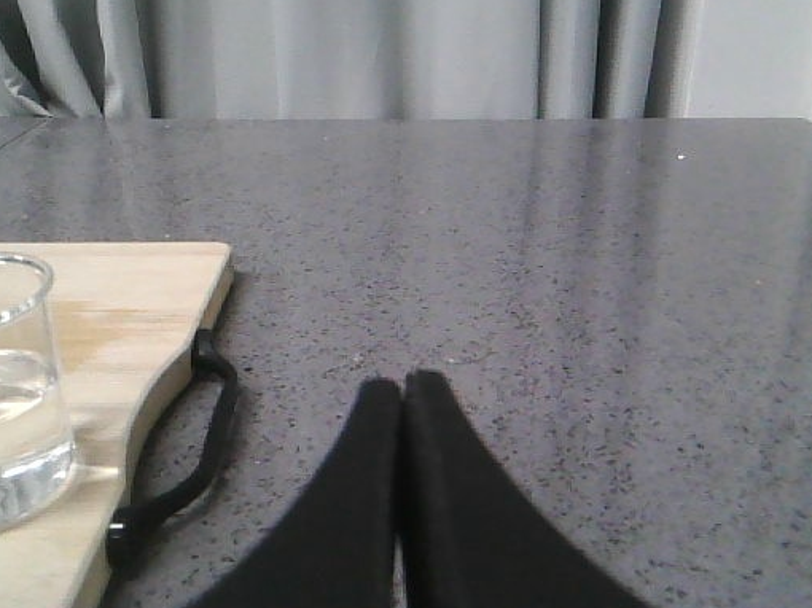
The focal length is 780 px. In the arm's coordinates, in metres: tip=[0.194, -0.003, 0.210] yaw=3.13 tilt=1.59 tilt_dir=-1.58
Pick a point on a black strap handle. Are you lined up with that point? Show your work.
Black strap handle: at (136, 522)
Where the gripper would land if lowered vertically: below the picture
Error right in the picture ≈ -0.078 m
Error up in the picture ≈ 0.077 m
Picture right, in the arm's axes = (cos(yaw), sin(yaw)) = (cos(3.13), sin(3.13)) = (-1.000, 0.012)
Picture up, in the arm's axes = (-sin(yaw), cos(yaw)) = (-0.012, -1.000)
Move = error right × picture right + error up × picture up = -0.078 × (-1.000, 0.012) + 0.077 × (-0.012, -1.000) = (0.077, -0.078) m
Target = tip + move = (0.194, -0.003) + (0.077, -0.078) = (0.271, -0.081) m
Length of the move = √(0.077² + (-0.078)²) = 0.110 m
Lined up (within 0.02 m)? 0.110 ≥ 0.02, so no
